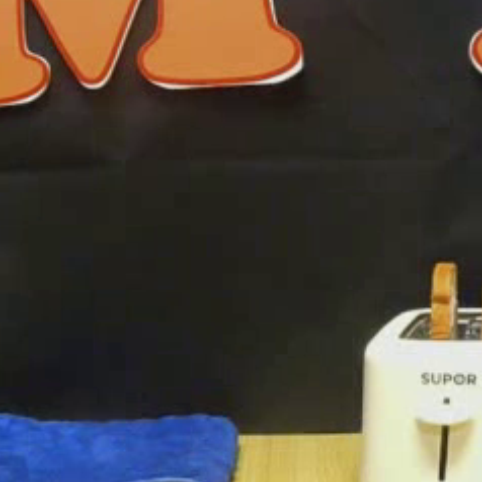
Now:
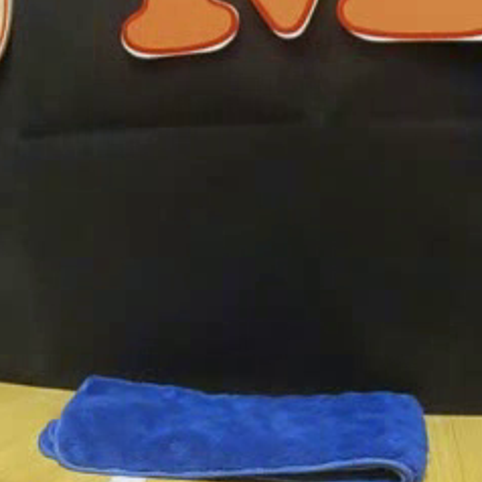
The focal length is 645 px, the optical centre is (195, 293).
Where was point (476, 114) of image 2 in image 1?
[267, 153]
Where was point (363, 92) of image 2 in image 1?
[163, 135]
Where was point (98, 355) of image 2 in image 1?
out of view
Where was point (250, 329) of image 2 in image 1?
[70, 359]
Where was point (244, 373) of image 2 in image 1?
[69, 400]
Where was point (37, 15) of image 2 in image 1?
out of view
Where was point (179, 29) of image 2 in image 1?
out of view
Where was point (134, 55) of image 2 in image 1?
out of view
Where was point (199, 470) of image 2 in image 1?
out of view
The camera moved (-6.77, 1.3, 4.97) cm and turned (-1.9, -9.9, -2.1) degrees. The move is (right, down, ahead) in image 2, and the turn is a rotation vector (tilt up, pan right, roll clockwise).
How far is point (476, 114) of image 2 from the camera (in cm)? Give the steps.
In image 1: (267, 153)
Lens distortion: too large to triangulate
Estimated depth ≈ 46.6 cm
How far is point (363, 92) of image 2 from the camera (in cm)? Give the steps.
In image 1: (163, 135)
Lens distortion: too large to triangulate
Estimated depth ≈ 49.6 cm
